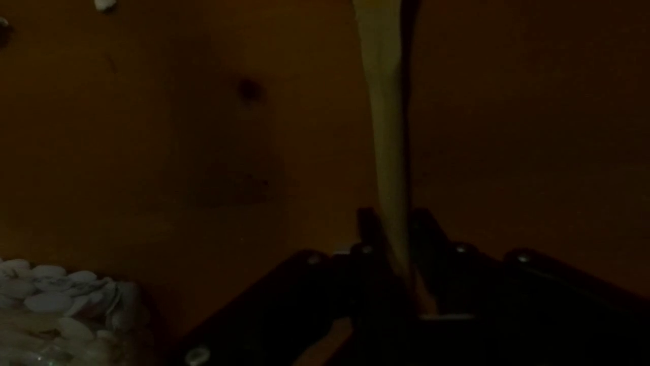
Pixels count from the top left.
[INFO] the point at (x=176, y=35) depth from viewpoint (inches): 5.8
[INFO] line length the point at (x=27, y=88) to the point at (x=176, y=35) (inches): 2.9
[INFO] which nearer the point at (x=124, y=242) vs the point at (x=27, y=88): point at (x=27, y=88)
[INFO] nearest to cam (the point at (x=227, y=98)|the point at (x=227, y=239)): point at (x=227, y=98)
[INFO] range the point at (x=101, y=33) to the point at (x=227, y=98) (inches): 2.2
[INFO] the point at (x=358, y=168) camera depth (inches): 6.3
[INFO] the point at (x=124, y=242) to the point at (x=227, y=239) dist (inches): 2.2
[INFO] distance from camera to the point at (x=101, y=33) (inches): 5.9
